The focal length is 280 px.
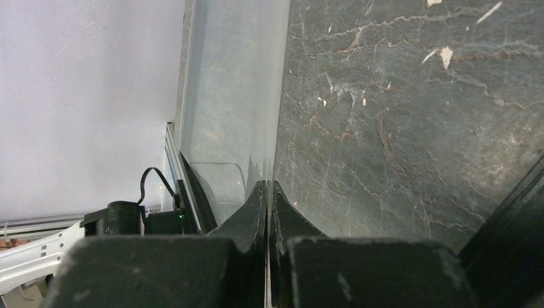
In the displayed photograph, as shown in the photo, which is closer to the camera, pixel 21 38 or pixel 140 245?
pixel 140 245

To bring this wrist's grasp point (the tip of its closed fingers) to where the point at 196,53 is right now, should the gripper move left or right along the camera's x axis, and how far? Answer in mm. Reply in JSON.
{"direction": "left", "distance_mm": 114}

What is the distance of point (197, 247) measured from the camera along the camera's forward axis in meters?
0.033

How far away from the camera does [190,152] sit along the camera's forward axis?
480 millimetres

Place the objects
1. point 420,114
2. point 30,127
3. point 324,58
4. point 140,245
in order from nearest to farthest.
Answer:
point 140,245 < point 420,114 < point 324,58 < point 30,127

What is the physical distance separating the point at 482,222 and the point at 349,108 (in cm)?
8.0

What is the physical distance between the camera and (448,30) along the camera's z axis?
0.342 feet

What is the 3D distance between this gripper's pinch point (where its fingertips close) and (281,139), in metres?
0.072

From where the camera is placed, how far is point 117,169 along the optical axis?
71.1cm

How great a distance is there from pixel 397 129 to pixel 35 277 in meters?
0.551

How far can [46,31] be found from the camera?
0.506m

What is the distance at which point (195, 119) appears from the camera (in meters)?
0.446

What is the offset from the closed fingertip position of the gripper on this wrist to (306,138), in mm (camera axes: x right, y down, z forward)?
(26, -27, 36)

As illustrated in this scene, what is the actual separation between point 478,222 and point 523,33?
0.206 feet

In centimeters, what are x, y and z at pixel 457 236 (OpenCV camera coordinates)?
(7.0, 3.1, 10.3)

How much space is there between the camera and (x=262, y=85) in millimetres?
241

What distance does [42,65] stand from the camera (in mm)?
531

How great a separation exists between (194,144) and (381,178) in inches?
14.53

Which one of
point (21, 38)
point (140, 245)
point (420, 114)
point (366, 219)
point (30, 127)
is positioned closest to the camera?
point (140, 245)

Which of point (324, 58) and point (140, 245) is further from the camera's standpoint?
point (324, 58)

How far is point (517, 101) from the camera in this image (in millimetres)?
87

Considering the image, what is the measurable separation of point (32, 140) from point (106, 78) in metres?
0.211

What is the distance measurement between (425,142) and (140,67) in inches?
24.66

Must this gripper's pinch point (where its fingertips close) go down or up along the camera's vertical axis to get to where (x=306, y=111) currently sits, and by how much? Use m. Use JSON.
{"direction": "up", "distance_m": 0.046}

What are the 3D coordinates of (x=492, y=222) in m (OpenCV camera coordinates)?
(0.075, 0.023, 0.093)

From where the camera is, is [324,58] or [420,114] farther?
[324,58]

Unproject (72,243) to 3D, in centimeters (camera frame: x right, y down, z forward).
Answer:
(-29.7, 13.2, 41.1)
